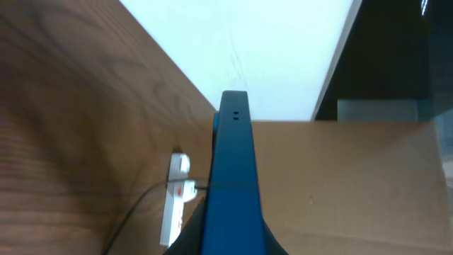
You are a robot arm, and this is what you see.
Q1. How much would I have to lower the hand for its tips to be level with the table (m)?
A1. 0.241 m.

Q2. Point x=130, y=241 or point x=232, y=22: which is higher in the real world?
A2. Point x=232, y=22.

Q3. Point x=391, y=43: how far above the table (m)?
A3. 0.500 m.

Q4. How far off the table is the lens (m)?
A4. 0.263 m.

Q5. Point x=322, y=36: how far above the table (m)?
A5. 0.326 m.

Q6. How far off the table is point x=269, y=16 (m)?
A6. 0.233 m.

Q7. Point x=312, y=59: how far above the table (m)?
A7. 0.316 m.

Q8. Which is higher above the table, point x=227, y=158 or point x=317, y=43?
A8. Point x=317, y=43.

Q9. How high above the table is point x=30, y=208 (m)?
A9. 0.000 m.

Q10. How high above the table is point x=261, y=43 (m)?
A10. 0.212 m.

